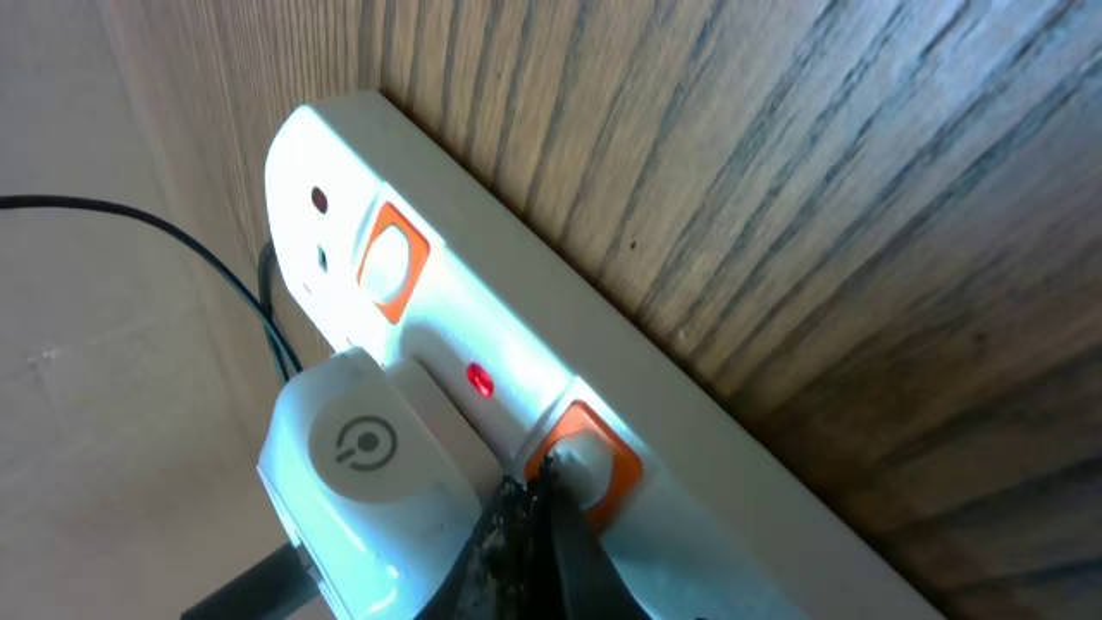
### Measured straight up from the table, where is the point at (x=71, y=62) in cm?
1.9

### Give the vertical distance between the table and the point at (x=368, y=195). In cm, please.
2.1

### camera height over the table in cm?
7.0

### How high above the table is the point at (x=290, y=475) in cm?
5.8

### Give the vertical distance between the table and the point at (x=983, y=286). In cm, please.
0.0

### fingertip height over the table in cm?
2.9

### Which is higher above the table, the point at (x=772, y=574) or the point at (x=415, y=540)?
point at (x=415, y=540)

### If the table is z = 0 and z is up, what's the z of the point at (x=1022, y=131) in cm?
0.0

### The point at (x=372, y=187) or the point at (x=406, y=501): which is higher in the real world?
point at (x=406, y=501)

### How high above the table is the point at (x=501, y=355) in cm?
2.2

